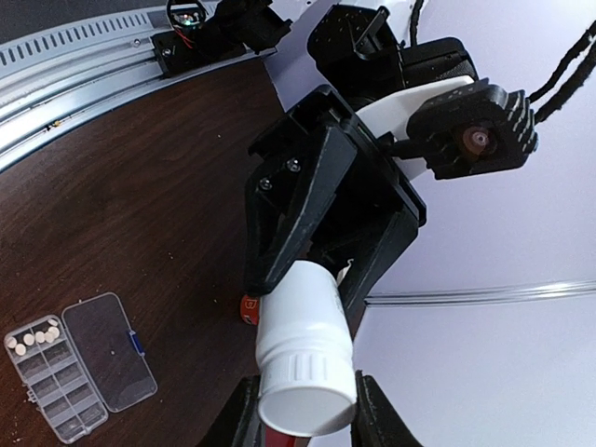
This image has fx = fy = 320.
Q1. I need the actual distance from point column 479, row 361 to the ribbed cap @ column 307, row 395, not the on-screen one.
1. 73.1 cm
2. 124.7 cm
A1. 1

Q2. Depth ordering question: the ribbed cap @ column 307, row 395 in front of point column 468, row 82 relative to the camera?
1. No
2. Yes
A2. 2

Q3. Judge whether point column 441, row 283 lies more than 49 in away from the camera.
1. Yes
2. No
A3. 2

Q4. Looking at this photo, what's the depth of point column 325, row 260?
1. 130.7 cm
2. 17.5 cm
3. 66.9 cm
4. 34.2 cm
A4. 2

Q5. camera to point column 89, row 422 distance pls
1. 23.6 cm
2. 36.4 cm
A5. 1

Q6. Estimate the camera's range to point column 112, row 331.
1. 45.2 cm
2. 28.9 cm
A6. 2

